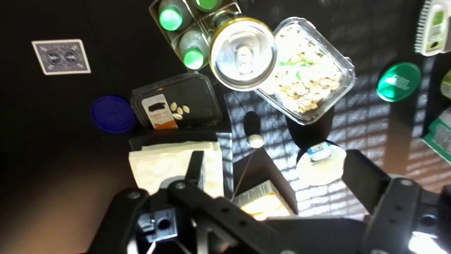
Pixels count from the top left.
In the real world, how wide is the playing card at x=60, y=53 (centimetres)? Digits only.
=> 9.2
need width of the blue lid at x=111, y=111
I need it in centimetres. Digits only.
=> 9.1
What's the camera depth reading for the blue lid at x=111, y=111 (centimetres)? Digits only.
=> 55.6
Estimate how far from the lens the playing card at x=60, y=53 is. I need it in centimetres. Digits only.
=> 49.5
